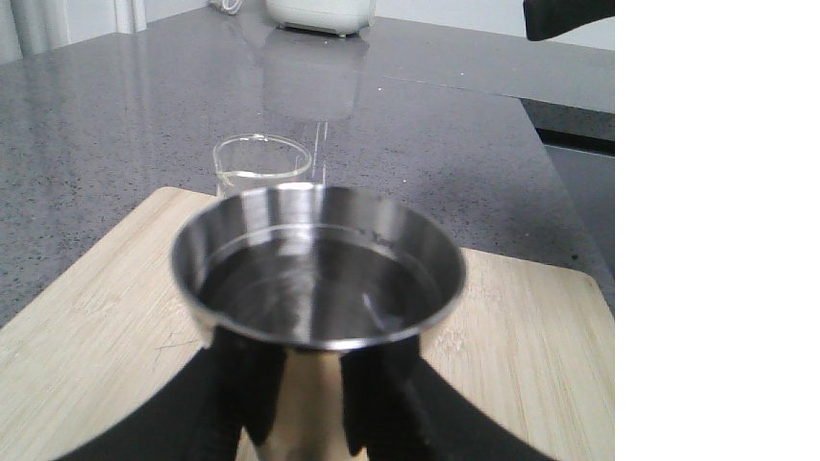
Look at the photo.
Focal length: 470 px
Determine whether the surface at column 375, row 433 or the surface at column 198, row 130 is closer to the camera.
The surface at column 375, row 433.

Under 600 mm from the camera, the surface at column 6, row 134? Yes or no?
Yes.

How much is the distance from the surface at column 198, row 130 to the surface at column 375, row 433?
412 mm.

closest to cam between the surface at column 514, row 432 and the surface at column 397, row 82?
The surface at column 514, row 432.

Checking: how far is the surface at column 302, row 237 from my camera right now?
102 mm.

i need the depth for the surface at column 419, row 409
69 mm.

